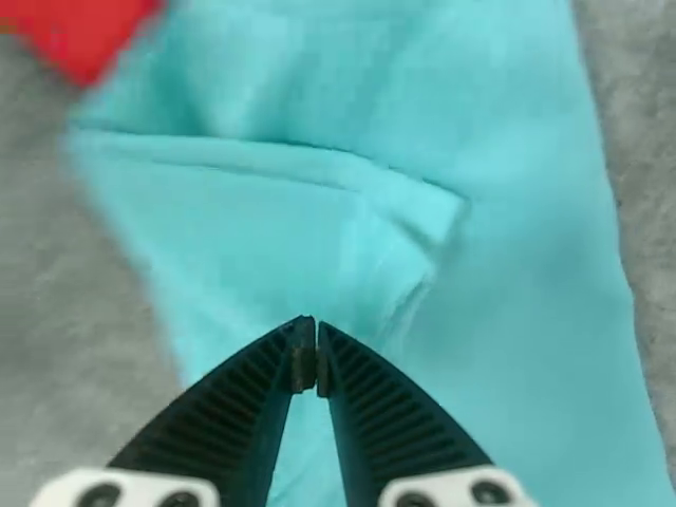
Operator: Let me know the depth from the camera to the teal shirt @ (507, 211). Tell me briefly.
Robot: Roughly 13.2 cm from the viewpoint.
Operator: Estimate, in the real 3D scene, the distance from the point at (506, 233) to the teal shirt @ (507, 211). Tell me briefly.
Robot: Around 0.7 cm, point to point.
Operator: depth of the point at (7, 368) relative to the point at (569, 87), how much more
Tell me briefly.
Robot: Close to 4.4 cm.
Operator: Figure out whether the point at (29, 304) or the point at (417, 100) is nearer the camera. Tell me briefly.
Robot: I'd say the point at (417, 100).
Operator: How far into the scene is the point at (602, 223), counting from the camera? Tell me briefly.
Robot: Roughly 14.0 cm from the viewpoint.
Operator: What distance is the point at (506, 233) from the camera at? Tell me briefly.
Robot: 13.5 cm from the camera.
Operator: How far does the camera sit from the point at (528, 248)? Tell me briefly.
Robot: I'd say 13.7 cm.
